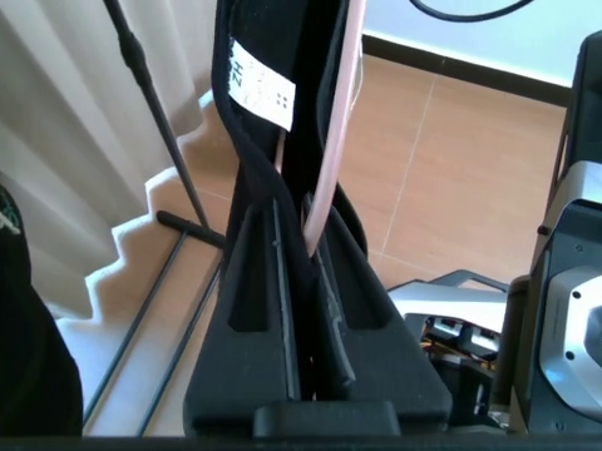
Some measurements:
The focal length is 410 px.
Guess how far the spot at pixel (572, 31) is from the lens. approximately 137.6 cm
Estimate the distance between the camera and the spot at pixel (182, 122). approximately 144.5 cm
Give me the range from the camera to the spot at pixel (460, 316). approximately 106.5 cm
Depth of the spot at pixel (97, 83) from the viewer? approximately 97.0 cm
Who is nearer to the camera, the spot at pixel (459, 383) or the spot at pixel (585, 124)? the spot at pixel (585, 124)
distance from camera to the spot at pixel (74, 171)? approximately 97.4 cm
